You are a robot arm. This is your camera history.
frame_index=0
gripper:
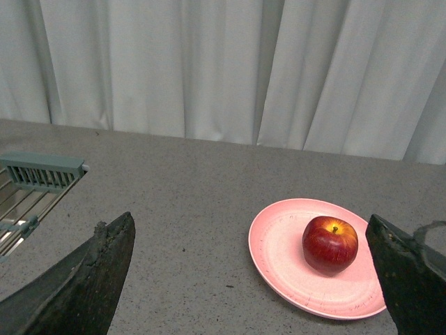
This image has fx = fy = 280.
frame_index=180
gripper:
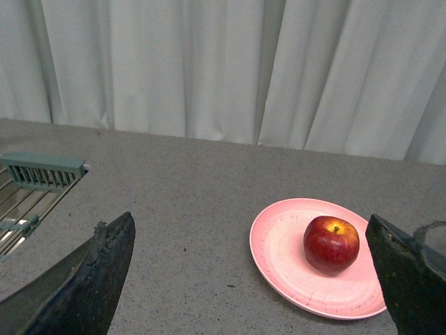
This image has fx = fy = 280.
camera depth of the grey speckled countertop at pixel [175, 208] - 0.523 m
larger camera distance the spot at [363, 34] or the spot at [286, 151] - the spot at [286, 151]
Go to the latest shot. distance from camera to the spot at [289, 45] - 0.610 m
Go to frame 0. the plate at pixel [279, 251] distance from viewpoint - 0.446 m
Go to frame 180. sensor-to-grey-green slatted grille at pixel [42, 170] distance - 0.633 m
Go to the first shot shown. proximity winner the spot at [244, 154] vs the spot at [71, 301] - the spot at [71, 301]
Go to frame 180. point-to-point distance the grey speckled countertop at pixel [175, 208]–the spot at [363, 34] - 0.531 m
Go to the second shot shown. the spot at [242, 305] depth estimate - 0.370 m
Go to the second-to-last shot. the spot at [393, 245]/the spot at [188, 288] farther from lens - the spot at [188, 288]
